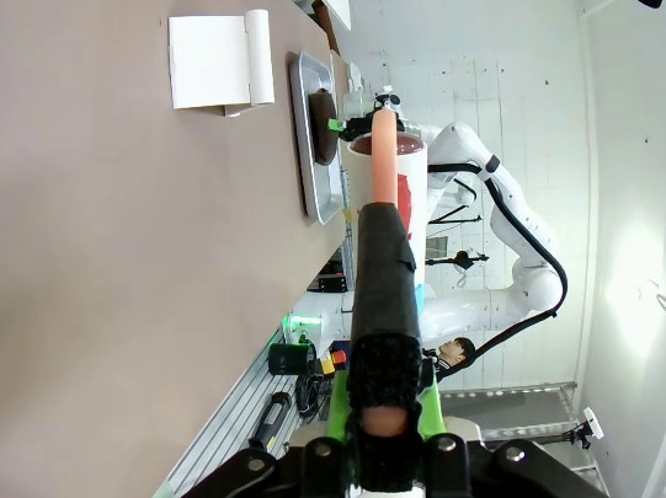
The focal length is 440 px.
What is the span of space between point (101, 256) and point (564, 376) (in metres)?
4.54

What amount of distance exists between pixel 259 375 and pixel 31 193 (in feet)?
2.57

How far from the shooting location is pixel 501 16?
3373 millimetres

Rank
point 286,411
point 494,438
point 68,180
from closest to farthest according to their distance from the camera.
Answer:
point 68,180 < point 286,411 < point 494,438

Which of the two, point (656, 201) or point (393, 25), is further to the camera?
point (393, 25)

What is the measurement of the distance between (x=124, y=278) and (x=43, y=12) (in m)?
0.23

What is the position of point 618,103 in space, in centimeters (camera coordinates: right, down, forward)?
(215.2, -113.8, 278.1)

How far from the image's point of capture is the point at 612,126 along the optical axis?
9.637ft

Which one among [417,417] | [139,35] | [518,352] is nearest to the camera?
[417,417]

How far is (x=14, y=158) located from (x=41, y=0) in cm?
12.0

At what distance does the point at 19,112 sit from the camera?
0.23 metres

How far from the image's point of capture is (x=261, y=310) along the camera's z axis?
644 millimetres

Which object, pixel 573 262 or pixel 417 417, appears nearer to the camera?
pixel 417 417

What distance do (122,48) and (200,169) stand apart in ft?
0.57

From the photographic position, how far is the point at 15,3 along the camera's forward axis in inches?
8.32

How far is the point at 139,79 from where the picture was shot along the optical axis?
0.37 meters

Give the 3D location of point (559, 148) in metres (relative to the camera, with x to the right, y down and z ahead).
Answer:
(1.981, -0.911, 3.506)

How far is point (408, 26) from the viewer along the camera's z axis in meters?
3.59

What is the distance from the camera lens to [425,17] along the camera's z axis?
3536 mm

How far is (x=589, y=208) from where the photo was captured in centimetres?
353.0

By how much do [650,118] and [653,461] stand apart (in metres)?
2.29

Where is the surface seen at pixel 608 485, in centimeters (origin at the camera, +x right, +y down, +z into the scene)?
(222.8, 191.2, 276.1)
